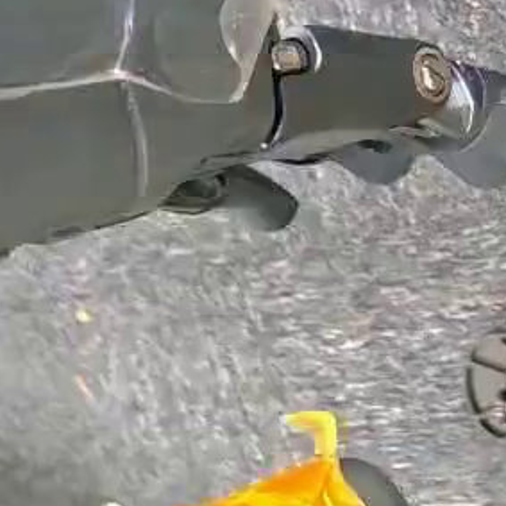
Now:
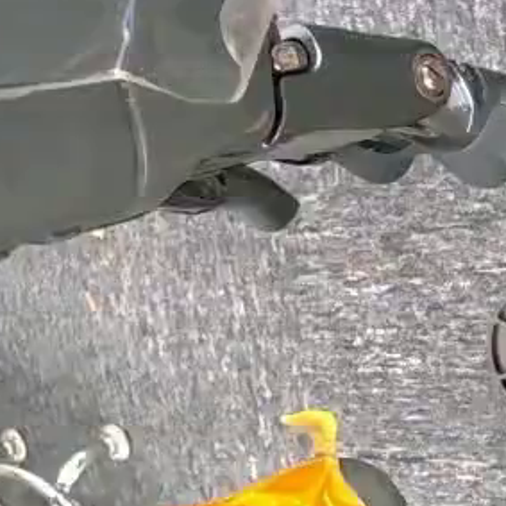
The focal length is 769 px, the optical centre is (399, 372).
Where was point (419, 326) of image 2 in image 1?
[396, 376]
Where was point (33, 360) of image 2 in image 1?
[31, 447]
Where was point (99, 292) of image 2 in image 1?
[88, 374]
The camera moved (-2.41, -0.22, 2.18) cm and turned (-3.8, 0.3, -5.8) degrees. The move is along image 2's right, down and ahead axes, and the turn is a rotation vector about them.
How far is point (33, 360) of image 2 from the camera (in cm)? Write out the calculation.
Same point in image 1: (31, 447)
Lens distortion: small
With the camera's turn undone = (31, 447) rotated by (3.8, -0.3, 5.8) degrees = (24, 358)
Shift in x = 24 − 33 = -9 px, too small to triangulate
Depth ≈ 105.8 cm
